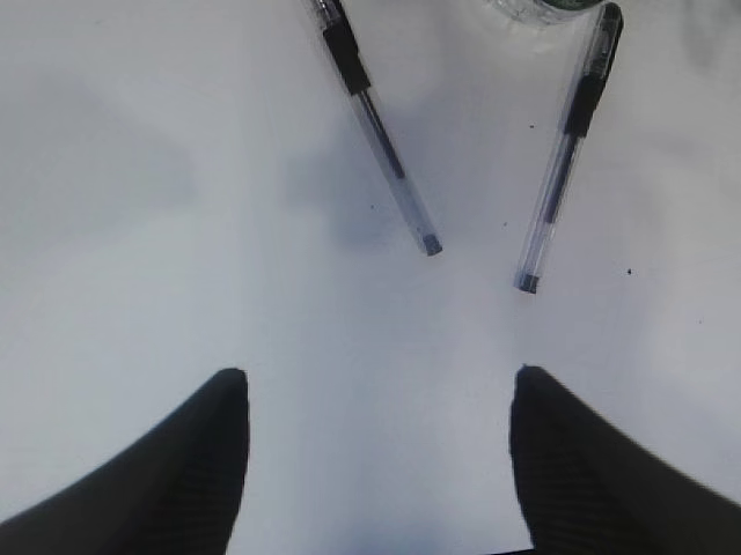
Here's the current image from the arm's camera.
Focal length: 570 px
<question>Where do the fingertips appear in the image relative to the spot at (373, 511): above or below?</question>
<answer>Above</answer>
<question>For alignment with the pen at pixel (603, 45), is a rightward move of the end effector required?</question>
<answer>Yes</answer>
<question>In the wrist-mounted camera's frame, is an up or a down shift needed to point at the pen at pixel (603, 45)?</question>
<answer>Up</answer>
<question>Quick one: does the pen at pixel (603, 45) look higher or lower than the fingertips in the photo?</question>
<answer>Higher</answer>
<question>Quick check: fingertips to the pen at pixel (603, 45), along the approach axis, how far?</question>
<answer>21.0 cm</answer>
